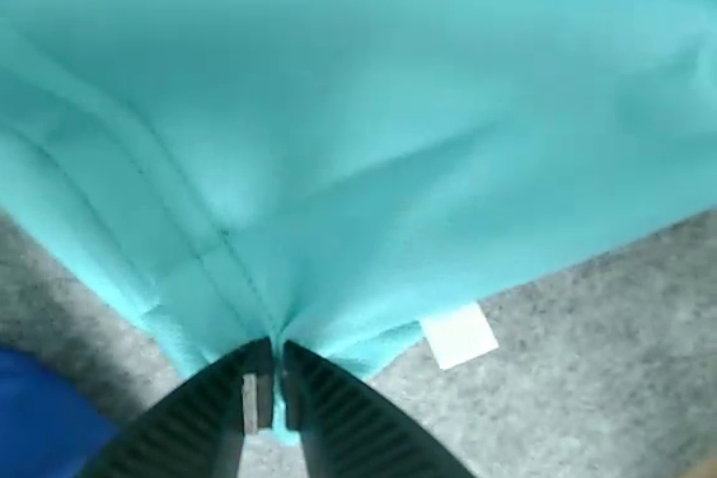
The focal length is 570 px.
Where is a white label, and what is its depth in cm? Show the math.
Pixel: (459, 334)
Edges: (429, 347), (488, 322)
Span in the image = sqrt((488 - 429)^2 + (347 - 322)^2) = 64 px
Actual span ≈ 1.8 cm
Depth = focal length * actual span / span in the image = 570 * 1.8 / 64 = 16.0 cm
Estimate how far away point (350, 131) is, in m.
0.121
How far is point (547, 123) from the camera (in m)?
0.126
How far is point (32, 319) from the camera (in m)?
0.131
